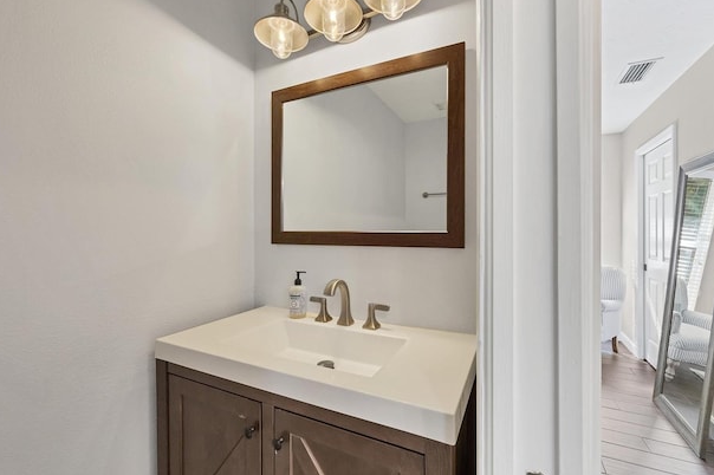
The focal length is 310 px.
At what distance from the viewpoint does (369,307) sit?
3.79 ft

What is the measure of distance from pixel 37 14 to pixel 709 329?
3.01 m

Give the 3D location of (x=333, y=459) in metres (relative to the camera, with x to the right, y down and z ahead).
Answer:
(-0.05, 0.52, 0.73)

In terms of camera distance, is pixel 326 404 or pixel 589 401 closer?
pixel 589 401

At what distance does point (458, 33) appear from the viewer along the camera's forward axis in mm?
1038

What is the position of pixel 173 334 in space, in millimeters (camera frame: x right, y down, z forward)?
(-645, 343, 1106)

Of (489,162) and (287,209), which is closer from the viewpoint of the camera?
(489,162)

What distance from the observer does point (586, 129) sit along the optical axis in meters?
0.44

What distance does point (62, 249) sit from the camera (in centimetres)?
87

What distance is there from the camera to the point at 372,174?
125 centimetres

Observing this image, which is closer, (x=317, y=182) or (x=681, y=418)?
(x=317, y=182)

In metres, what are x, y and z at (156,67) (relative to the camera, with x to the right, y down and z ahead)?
(-0.69, -0.58, 1.08)

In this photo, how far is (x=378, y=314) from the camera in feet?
3.96

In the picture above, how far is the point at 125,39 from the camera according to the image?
999mm

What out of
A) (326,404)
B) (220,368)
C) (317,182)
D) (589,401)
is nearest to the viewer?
(589,401)

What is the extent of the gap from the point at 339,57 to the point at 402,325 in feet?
3.57

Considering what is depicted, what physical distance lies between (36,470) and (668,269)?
3222 millimetres

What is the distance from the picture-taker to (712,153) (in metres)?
1.66

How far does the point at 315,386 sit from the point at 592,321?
0.58 meters

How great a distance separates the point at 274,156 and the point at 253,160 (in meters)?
0.13

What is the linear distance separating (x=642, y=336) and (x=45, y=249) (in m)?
3.56

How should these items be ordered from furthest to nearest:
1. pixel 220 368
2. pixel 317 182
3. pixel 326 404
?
1. pixel 317 182
2. pixel 220 368
3. pixel 326 404

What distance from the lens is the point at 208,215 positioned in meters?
1.27
